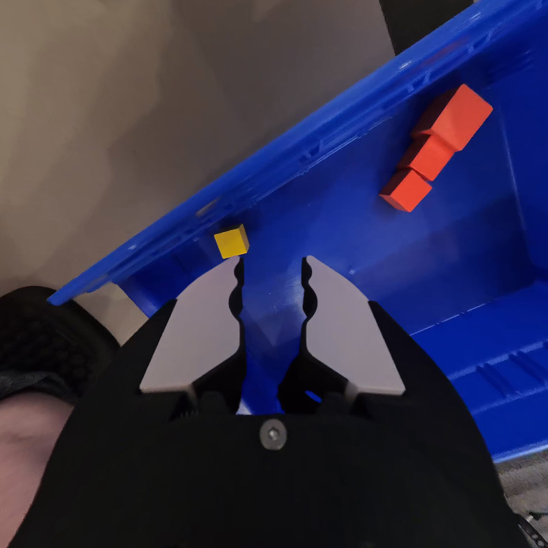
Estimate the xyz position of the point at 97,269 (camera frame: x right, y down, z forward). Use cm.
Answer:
(-7.5, -0.2, 9.7)

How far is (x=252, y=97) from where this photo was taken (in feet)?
0.520

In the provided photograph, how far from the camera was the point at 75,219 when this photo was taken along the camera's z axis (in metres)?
0.192

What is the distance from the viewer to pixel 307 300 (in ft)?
0.336

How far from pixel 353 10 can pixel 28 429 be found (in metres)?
0.400

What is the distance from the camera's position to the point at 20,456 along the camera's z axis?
0.185 meters

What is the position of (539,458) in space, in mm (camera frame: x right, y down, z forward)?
(1628, 1134, 1411)

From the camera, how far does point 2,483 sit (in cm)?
17.3

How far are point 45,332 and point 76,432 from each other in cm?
23.8

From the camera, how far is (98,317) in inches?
8.98

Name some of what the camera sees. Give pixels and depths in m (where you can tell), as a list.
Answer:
- blue box (326, 154)
- yellow cube (231, 241): 0.173 m

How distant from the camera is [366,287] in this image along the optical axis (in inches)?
8.23

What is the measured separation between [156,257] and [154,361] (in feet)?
0.320

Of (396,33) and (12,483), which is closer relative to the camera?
(396,33)

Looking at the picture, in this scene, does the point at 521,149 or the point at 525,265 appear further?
the point at 525,265

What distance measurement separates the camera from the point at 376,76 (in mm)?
71

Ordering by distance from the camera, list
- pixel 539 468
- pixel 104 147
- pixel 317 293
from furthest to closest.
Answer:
pixel 539 468 > pixel 104 147 > pixel 317 293

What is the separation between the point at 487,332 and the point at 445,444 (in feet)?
0.644
